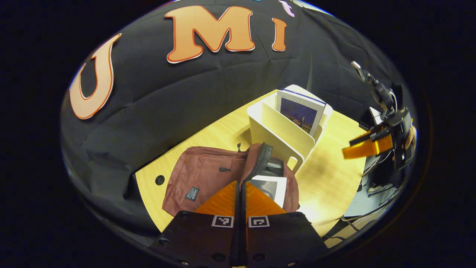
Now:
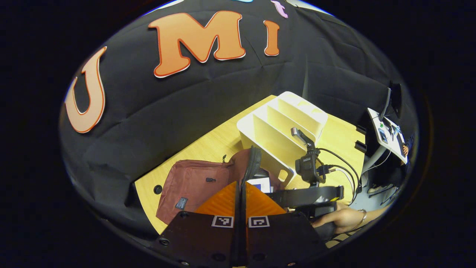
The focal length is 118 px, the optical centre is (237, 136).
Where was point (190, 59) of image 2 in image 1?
[203, 48]
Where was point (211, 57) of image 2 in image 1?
[223, 47]
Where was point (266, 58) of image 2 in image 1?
[273, 53]
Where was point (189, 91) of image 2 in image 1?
[199, 78]
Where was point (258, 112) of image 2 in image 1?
[267, 100]
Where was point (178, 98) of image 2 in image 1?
[188, 85]
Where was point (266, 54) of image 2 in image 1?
[274, 49]
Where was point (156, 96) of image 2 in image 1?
[166, 81]
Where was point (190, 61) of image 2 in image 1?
[203, 50]
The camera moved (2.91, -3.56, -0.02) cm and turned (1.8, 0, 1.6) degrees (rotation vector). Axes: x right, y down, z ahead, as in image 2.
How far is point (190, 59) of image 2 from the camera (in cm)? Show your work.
In image 1: (203, 48)
Lens distortion: too large to triangulate
Depth by eye: about 28.2 cm
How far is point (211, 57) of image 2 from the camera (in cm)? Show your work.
In image 1: (223, 47)
Lens distortion: too large to triangulate
Depth by eye: about 32.5 cm
